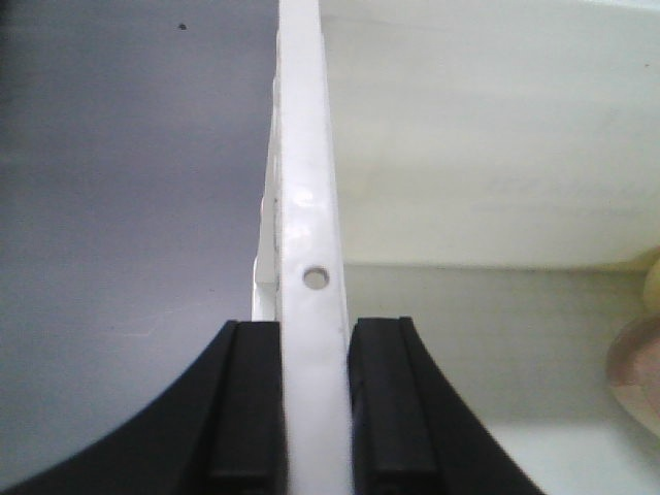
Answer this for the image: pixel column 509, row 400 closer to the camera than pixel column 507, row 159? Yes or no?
No

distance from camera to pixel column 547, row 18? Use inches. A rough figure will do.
8

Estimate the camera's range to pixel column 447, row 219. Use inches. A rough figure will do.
16

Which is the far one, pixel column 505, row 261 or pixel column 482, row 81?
pixel column 505, row 261

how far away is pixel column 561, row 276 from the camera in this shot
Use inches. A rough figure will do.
25

